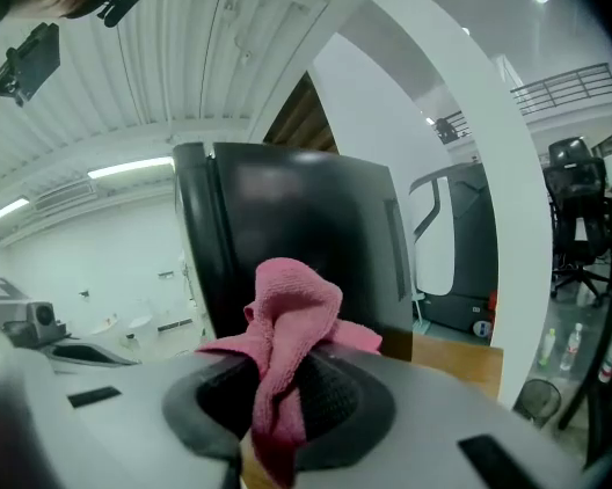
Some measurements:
Q: Order the spot at pixel (157,198) and the cloth at (289,320) by distance to the camera: which is closest?
A: the cloth at (289,320)
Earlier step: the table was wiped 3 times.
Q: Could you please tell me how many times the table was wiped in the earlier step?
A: 3 times
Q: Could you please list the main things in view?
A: Pink cloth, gripper, dark fridge, office chair, bottles, white pillar
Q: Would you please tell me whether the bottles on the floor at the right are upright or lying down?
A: Upright
Q: I need to know which of the spot at pixel (179,319) and the spot at pixel (261,329) is farther from the camera.
A: the spot at pixel (179,319)
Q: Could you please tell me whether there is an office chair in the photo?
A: Yes, there is a black office chair on the right.
